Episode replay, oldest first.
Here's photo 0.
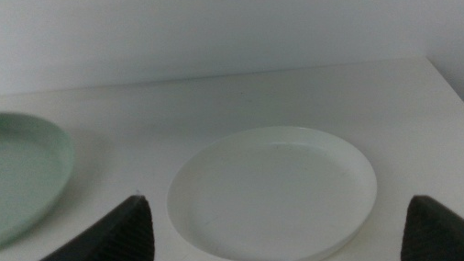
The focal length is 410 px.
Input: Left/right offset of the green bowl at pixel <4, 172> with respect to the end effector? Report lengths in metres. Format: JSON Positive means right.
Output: {"right_m": -0.287}
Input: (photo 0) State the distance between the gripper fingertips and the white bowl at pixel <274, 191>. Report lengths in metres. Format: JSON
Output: {"value_m": 0.263}
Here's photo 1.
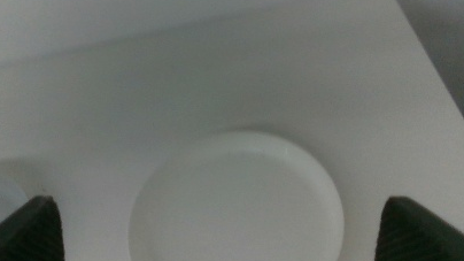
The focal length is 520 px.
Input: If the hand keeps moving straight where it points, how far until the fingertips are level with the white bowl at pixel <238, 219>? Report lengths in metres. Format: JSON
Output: {"value_m": 0.292}
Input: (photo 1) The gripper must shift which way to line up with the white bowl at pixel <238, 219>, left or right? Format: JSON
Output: {"value": "right"}
